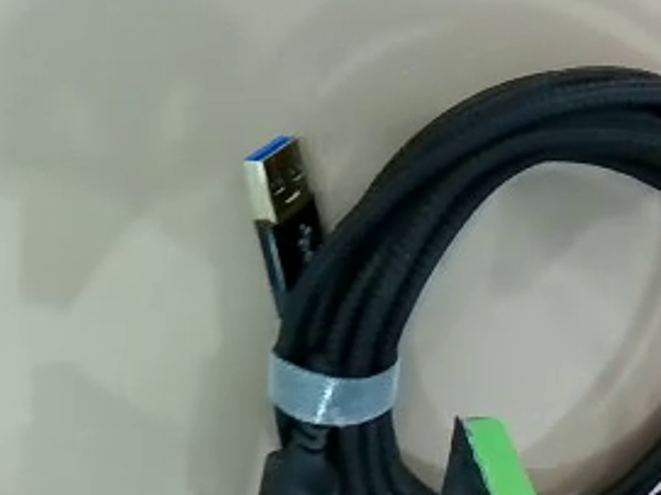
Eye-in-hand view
How far do you reckon pixel (x=96, y=284) is from the blue-tipped plug near (x=279, y=196)? I need it in cm. Return JSON.
=> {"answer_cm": 4.2}
Along the viewing direction, how far away is the blue-tipped plug near (x=279, y=196)? I need it in cm. Return JSON.
=> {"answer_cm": 16.0}
Need depth of pixel (x=96, y=284) from the camera. I need it in cm. Return JSON.
=> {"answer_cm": 17.0}
Determine whether pixel (x=152, y=264) is positioned farther from the camera than pixel (x=530, y=454). Return JSON.
=> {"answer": false}
